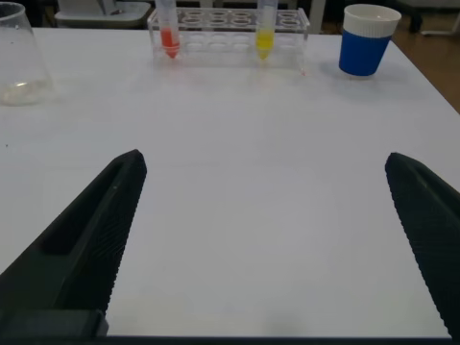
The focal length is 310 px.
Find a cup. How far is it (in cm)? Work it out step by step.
Position in the image: (375, 22)
Endpoints: (342, 38), (388, 42)
Apparent size = √((388 − 342)² + (42 − 38)²) = 46 px
Real size ≈ 6.5 cm
Depth = focal length × real size ÷ apparent size = 310 × 6.5 ÷ 46 = 43.8 cm
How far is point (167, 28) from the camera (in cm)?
46.3
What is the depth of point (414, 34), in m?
2.708
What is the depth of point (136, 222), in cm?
28.2
